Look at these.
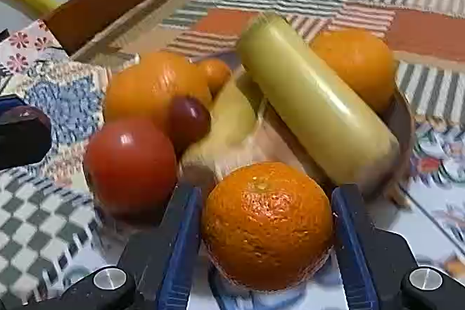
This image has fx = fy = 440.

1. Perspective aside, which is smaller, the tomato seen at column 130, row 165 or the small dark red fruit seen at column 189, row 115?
the small dark red fruit
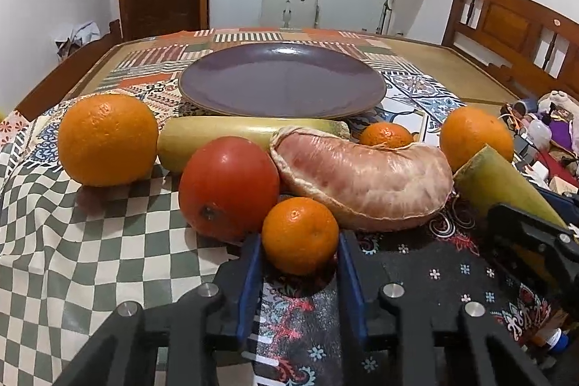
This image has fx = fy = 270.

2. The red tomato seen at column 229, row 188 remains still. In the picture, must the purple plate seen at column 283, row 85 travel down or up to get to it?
down
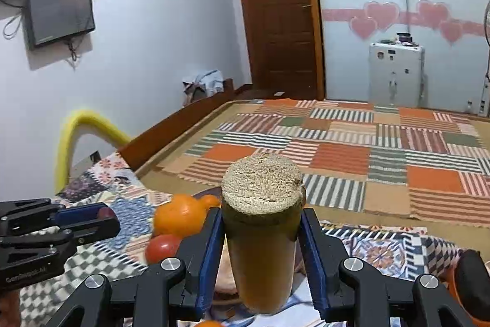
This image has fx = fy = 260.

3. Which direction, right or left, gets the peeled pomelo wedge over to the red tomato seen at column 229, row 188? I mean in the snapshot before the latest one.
left
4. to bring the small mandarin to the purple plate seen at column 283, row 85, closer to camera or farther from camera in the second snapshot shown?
farther
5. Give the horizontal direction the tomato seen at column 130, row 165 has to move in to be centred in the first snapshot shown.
right
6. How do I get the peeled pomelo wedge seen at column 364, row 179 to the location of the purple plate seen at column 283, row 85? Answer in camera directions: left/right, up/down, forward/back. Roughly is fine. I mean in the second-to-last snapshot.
left 48 mm, up 84 mm, forward 128 mm
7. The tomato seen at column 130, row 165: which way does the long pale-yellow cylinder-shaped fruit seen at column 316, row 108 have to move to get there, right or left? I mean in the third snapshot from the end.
left
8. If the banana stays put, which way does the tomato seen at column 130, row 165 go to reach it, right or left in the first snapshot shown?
right
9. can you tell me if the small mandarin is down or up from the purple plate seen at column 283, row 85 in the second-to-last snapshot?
down
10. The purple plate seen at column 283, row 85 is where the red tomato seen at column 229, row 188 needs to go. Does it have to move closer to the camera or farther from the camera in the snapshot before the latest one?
farther
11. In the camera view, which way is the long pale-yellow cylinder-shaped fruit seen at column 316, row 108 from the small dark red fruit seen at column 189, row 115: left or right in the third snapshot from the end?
right
